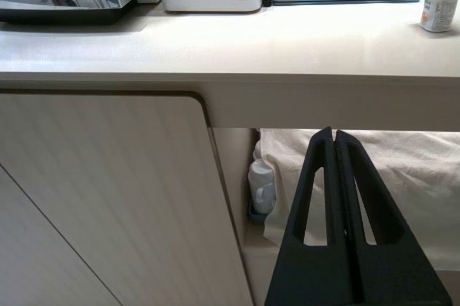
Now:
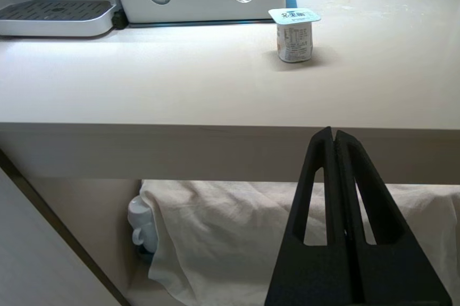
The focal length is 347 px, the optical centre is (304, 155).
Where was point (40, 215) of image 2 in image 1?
[215, 163]
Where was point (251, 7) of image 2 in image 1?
out of view
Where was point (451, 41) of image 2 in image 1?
out of view
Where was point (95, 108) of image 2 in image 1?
[294, 63]
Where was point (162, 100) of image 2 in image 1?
[346, 58]
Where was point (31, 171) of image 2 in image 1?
[220, 121]
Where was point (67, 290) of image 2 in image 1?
[199, 242]
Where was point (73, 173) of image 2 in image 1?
[258, 123]
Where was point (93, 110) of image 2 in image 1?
[293, 65]
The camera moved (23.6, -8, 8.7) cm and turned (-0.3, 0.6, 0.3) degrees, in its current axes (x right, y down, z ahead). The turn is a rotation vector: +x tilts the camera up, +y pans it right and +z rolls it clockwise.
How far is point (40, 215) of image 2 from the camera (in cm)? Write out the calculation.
Match in image 1: (215, 163)
Lens distortion: small
Without the rotation = (215, 163) rotated by (0.3, -0.6, -0.3) degrees = (211, 162)
Parallax in x = 211 - 40 = 171 px
Pixels from centre = 211 - 304 = -93 px
Depth = (focal length * move right - pixels from centre * move ahead) / parallax = (347 * 23.6 - (-93) * 8.7) / 171 = (8189.2 - (-809.1)) / 171 = 8998.3 / 171 = 52.6 cm
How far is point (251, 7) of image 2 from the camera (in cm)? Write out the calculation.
Match in image 1: out of view, so can't triangulate
Depth ≈ 59.6 cm
